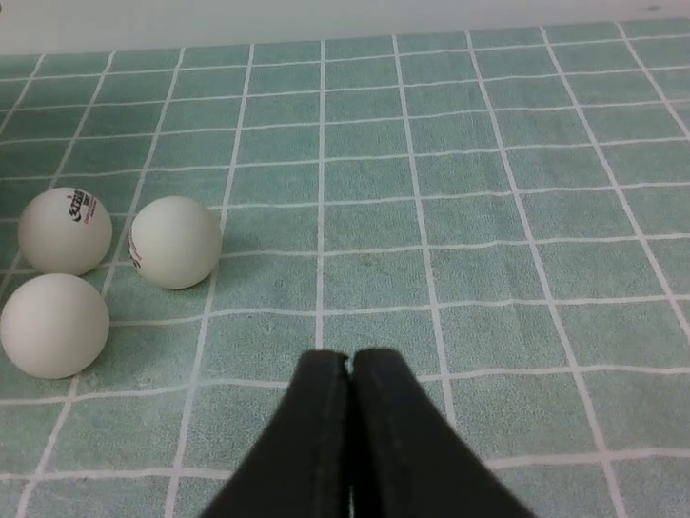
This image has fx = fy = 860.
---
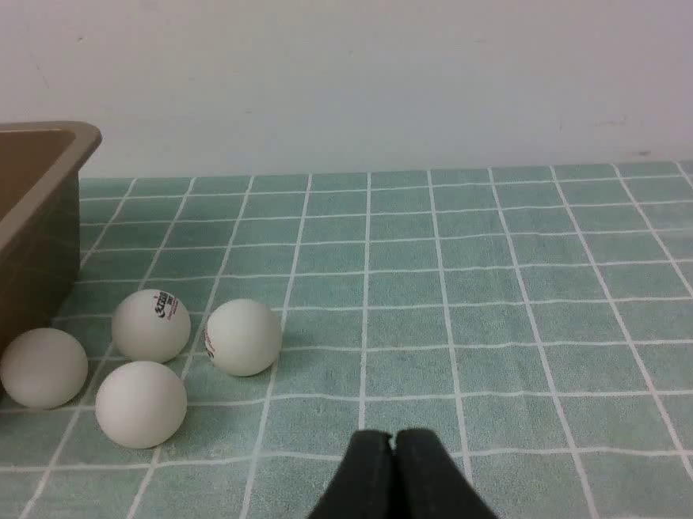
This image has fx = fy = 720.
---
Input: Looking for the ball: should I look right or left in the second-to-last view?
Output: left
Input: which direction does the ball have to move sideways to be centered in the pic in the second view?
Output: right
